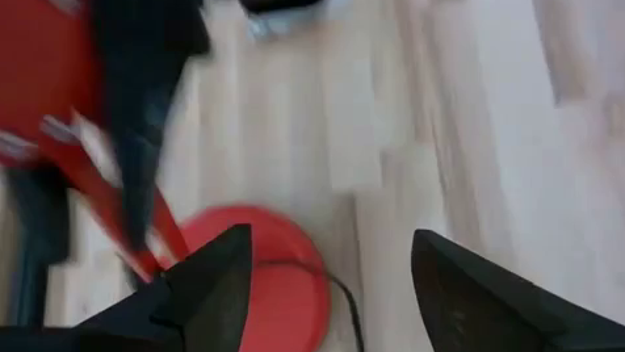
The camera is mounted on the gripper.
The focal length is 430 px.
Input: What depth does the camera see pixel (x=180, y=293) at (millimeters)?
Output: Depth: 70 millimeters.
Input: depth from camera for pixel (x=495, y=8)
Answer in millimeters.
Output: Pixel (x=495, y=8) sits about 359 millimeters away.
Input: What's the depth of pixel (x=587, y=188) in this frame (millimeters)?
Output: 307 millimeters.
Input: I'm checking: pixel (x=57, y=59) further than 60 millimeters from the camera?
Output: yep
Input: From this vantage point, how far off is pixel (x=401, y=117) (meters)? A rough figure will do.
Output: Estimated at 0.36 meters.
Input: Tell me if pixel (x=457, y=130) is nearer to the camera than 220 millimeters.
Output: nope
